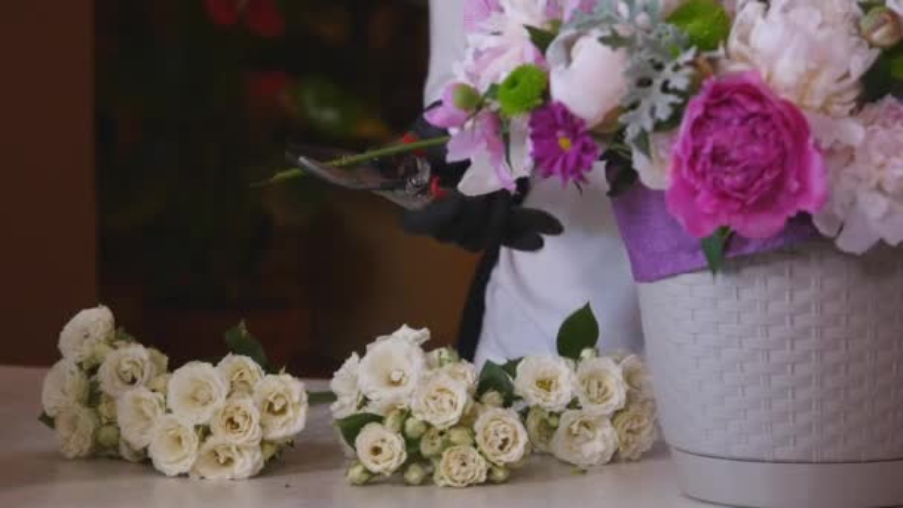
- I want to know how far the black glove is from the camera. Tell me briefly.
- 2.57 m, roughly.
